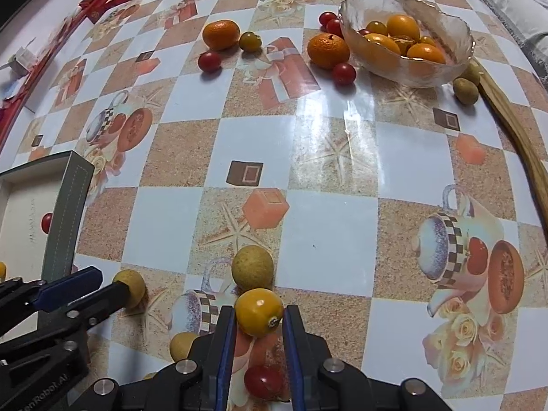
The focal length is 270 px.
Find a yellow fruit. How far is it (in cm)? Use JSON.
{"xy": [258, 308], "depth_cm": 11.3}
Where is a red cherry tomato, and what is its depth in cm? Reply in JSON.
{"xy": [209, 60], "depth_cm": 21.3}
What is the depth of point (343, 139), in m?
0.183
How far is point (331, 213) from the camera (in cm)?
17.4
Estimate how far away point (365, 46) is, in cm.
15.3
